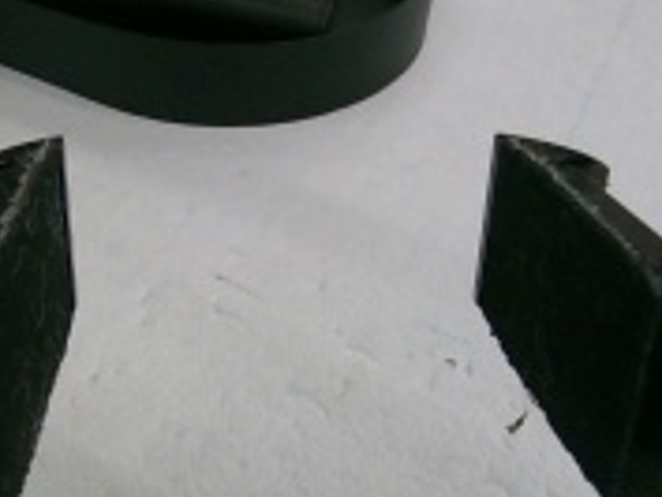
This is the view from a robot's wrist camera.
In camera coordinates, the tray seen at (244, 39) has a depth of 24.9 centimeters.
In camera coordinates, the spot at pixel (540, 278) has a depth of 10.5 centimeters.
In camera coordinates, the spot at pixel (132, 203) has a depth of 22.5 centimeters.
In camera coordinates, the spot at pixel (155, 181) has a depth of 23.4 centimeters.
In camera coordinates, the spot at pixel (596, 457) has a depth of 9.4 centimeters.
